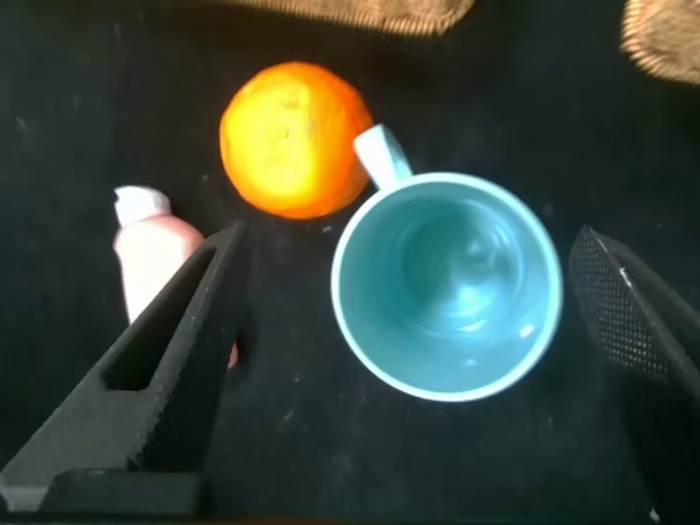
1. Depth of the blue cup seen at column 449, row 285 from the viewer in cm?
24.2
2. Measure the blue cup seen at column 449, row 285 to the spot at column 585, row 196, straight line. Report lengths in cm.
8.2
3. i need the depth for the spot at column 585, row 196
Report lengths in cm.
23.3
4. how about the spot at column 569, row 61, is it farther than 43 cm from the camera
Write 1 for yes and 0 for no.
0
5. Tell me how far it is between the spot at column 85, row 99 and the spot at column 569, row 61. Report lengths in cm.
28.5
6. As seen in the photo, which lies farther from the camera: the spot at column 490, row 254 or the spot at column 85, row 99?
spot at column 85, row 99
7. Give me the range from the camera to the spot at column 40, row 209. Report lengths in cm.
32.1
